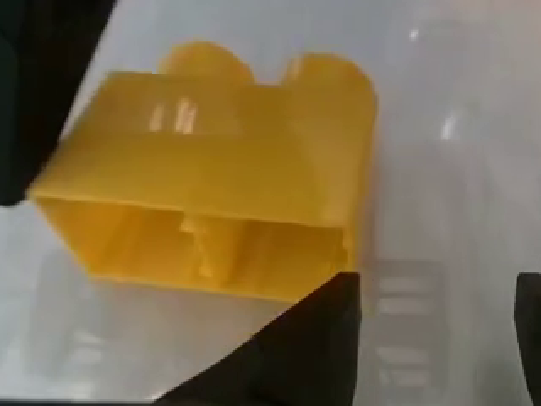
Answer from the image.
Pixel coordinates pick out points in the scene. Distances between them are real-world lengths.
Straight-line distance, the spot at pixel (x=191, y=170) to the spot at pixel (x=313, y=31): 10.6 centimeters.
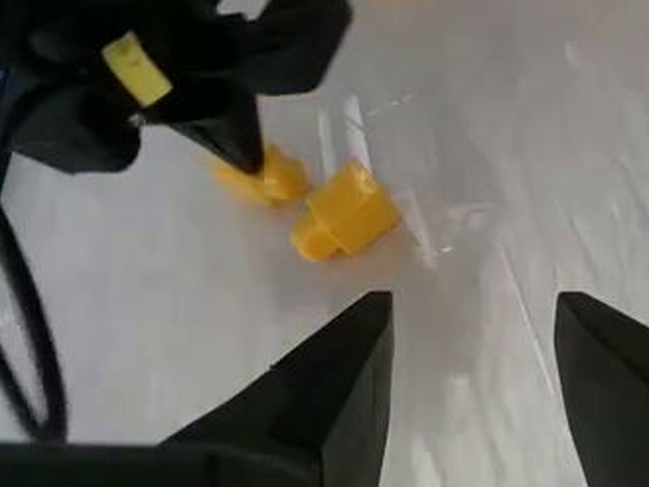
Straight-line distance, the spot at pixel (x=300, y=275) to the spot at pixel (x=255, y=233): 5.1 centimeters.
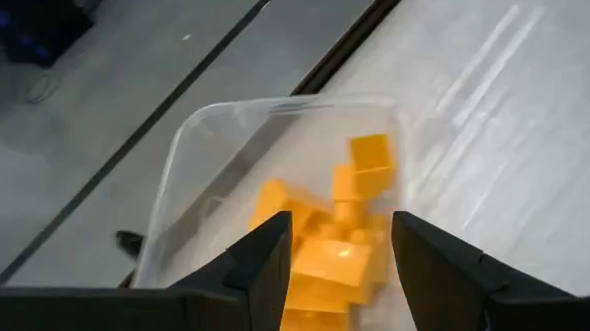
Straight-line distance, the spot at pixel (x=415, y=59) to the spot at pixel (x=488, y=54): 8.4 centimeters.
